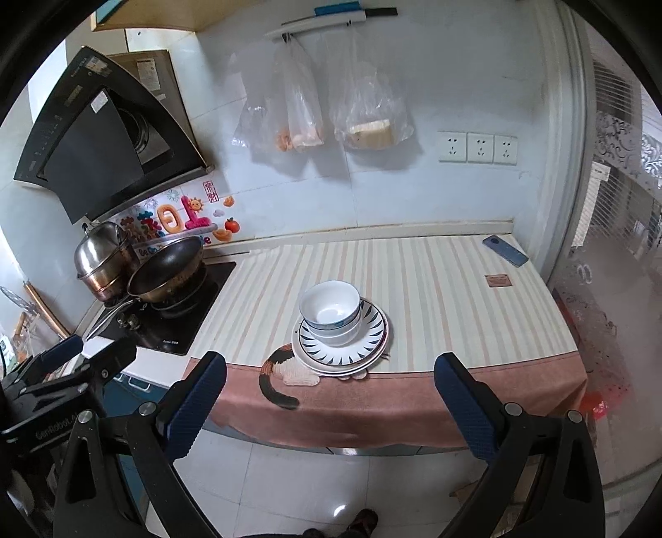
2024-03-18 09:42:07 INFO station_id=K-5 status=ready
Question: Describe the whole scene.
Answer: A kitchen counter is covered with a striped cloth that has a pinkish-brown border, and a stack of bowls and plates sits on it near a phone. To the left, a pan and a metal pot are on a black cooktop under a dark range hood. Plastic bags hang on the tiled wall, and black gripper jaws with blue pads reach in from below.

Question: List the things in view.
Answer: Bowls, plates, phone, striped cloth, pan, pot, cooktop, range hood, plastic bags, wall outlets, grippers

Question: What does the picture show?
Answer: A wide-angle view of a kitchen counter with stacked dishes on a striped cloth, beside a cooktop with a pan and a pot, with black grippers in the foreground.

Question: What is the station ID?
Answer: The station ID is K-5.

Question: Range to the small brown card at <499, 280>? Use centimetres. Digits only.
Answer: 57.1

